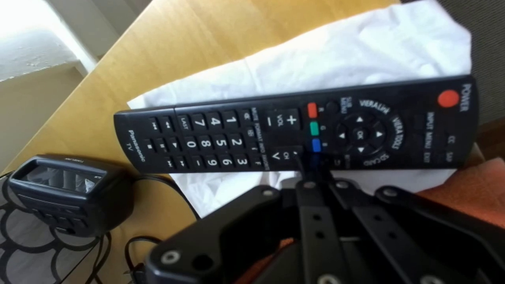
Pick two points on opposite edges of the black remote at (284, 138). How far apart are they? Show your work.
Physical size ≈ 21.6 cm
Edges: (125, 153), (477, 120)
Size in the image = √((477 - 125)² + (153 - 120)²) = 354 px
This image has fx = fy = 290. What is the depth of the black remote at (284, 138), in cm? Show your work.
Depth = focal length × physical size / size in the image = 290 × 21.6 / 354 = 17.7 cm
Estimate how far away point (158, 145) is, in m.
0.202
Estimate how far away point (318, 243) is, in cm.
8.4
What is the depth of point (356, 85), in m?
0.156
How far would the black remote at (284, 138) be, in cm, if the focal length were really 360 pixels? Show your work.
Depth = focal length × physical size / size in the image = 360 × 21.6 / 354 = 22.0 cm
